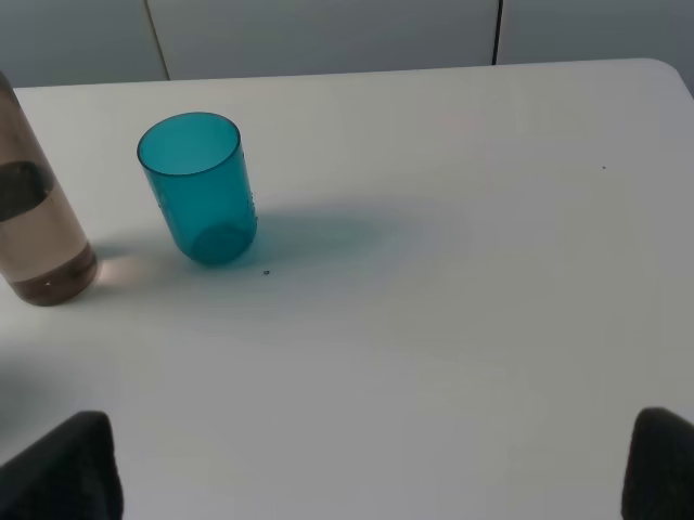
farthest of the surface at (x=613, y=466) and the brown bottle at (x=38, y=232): The brown bottle at (x=38, y=232).
